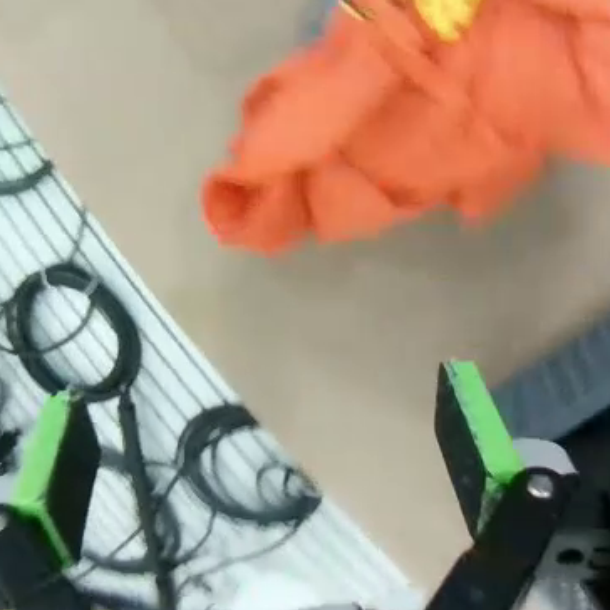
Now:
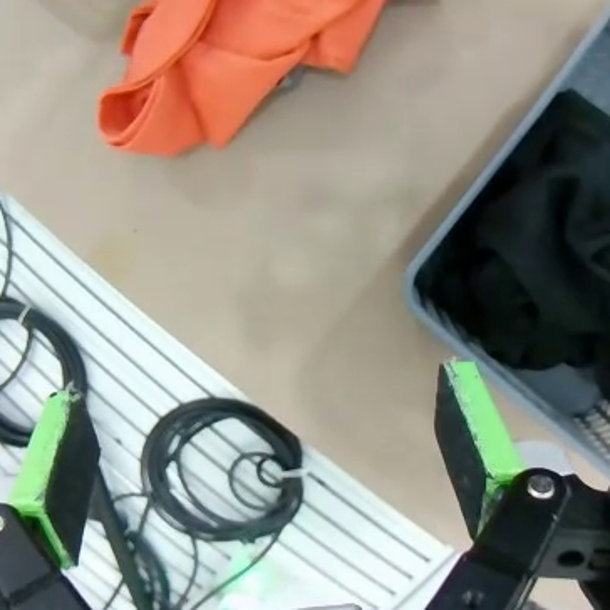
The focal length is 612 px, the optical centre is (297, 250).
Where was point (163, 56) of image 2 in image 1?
[289, 159]
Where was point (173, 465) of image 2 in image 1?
[208, 451]
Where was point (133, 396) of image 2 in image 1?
[182, 384]
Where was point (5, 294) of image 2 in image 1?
[73, 260]
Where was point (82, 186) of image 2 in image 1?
[173, 235]
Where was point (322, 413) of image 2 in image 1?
[359, 494]
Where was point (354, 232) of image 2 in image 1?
[437, 359]
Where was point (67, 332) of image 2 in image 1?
[130, 315]
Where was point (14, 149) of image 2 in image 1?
[103, 172]
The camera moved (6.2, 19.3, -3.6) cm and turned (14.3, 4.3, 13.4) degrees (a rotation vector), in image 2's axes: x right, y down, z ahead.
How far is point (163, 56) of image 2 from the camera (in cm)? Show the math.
Match in image 1: (289, 159)
Lens distortion: too large to triangulate
Depth by eye ≈ 43.1 cm
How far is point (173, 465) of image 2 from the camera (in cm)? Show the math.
Match in image 1: (208, 451)
Lens distortion: too large to triangulate
Depth by eye ≈ 65.3 cm
